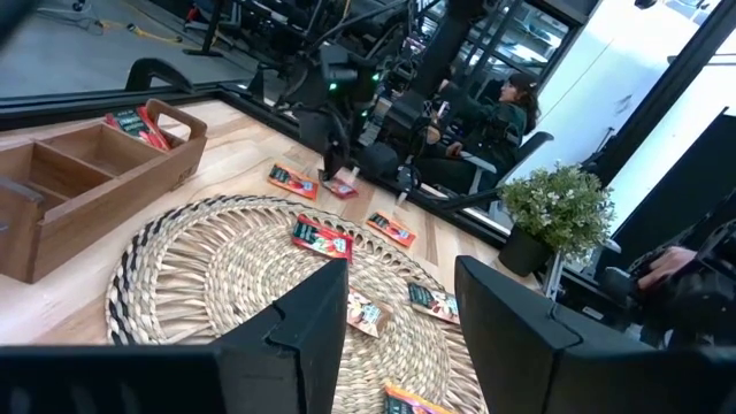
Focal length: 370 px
[INFO] lateral move to align with the wooden divided tray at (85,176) (inches; positive means right): -10
[INFO] lateral move to align with the red tea sachet at (313,236) (inches; use signs: + is right): -3
[INFO] the wooden divided tray z-depth (inches): 12
[INFO] tool tip to the red tea sachet at (313,236) along axis (inches): 12
